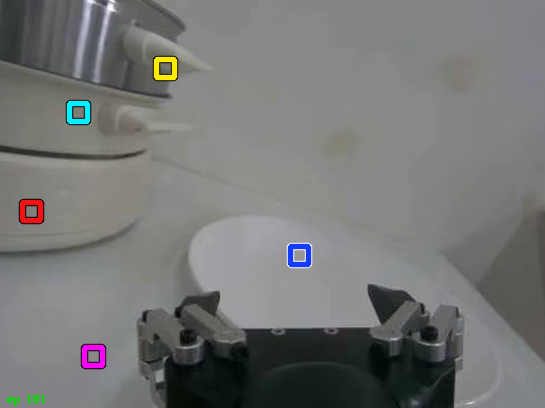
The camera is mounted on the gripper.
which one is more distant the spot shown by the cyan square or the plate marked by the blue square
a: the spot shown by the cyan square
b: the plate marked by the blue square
b: the plate marked by the blue square
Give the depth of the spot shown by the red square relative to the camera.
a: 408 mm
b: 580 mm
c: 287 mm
c: 287 mm
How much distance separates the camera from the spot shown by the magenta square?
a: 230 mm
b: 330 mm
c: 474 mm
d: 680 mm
a: 230 mm
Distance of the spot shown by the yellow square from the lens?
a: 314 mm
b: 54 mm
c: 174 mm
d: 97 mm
a: 314 mm
